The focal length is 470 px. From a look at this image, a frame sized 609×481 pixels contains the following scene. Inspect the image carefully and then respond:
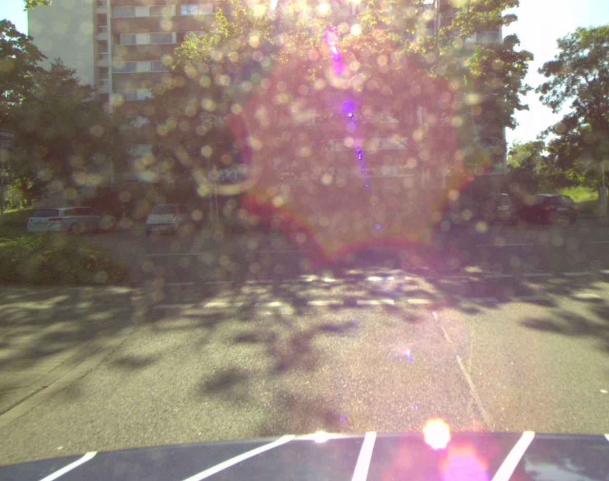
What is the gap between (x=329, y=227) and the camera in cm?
2364

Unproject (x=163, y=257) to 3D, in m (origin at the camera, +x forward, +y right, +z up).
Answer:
(14.01, -3.83, -0.42)

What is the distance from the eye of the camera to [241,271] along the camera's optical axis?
10781mm

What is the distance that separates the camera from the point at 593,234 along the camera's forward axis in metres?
15.5

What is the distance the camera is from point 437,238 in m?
16.6

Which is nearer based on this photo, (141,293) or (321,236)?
(141,293)

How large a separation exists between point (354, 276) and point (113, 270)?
4603 mm

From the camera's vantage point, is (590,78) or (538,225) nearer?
(538,225)

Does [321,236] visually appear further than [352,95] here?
Yes

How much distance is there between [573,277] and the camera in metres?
8.19

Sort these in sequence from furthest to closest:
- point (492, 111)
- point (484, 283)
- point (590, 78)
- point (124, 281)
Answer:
1. point (590, 78)
2. point (492, 111)
3. point (124, 281)
4. point (484, 283)

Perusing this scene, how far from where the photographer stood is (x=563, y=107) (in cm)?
3221

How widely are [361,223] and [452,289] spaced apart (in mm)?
17725

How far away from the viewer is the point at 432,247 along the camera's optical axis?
44.3ft

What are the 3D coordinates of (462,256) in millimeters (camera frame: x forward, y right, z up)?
(11426, 4059, -404)

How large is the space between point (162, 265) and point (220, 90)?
9.76m

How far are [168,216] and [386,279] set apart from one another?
15.9 metres

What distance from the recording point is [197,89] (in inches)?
736

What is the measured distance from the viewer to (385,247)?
14061 millimetres

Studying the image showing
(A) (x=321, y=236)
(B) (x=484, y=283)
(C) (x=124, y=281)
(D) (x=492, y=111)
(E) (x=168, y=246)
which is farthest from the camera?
(D) (x=492, y=111)

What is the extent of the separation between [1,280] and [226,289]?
393cm

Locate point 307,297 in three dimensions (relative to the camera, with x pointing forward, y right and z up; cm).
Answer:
(770, 12, -90)

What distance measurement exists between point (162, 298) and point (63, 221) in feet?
55.1
